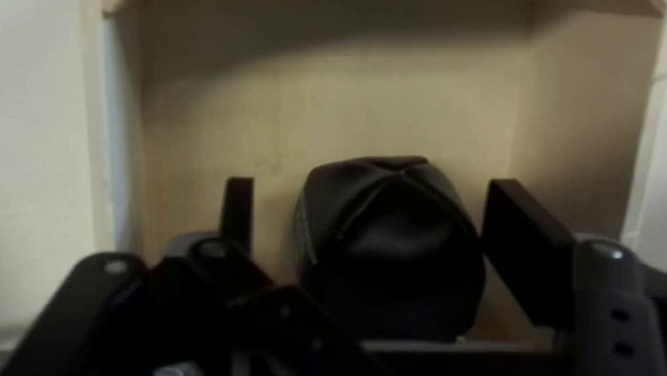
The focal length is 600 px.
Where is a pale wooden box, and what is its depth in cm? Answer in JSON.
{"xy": [306, 48], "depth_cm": 19.1}
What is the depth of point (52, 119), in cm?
19.3
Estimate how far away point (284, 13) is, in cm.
18.7
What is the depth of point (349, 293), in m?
0.166
